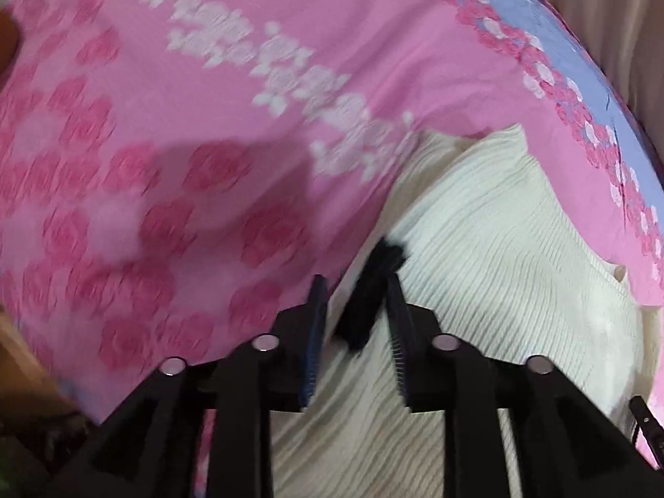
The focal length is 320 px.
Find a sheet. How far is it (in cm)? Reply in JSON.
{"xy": [213, 73], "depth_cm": 17.5}
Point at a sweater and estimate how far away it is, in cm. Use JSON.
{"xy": [504, 257], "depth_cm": 17.4}
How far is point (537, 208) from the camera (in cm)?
20.9
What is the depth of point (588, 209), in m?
0.280
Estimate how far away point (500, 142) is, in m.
0.201
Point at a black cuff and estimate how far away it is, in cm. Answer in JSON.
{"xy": [374, 293], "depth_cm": 13.3}
